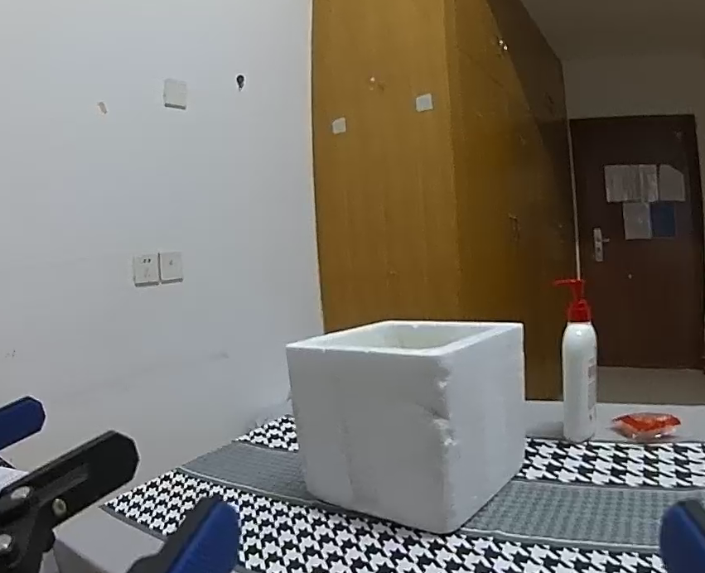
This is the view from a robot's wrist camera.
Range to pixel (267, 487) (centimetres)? 53.4 cm
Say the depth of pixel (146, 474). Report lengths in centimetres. 128.1 cm
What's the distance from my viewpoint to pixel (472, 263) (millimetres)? 1812 mm
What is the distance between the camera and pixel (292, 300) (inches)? 74.0 in
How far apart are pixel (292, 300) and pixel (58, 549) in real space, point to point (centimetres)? 147.8 cm
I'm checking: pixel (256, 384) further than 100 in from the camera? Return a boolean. false
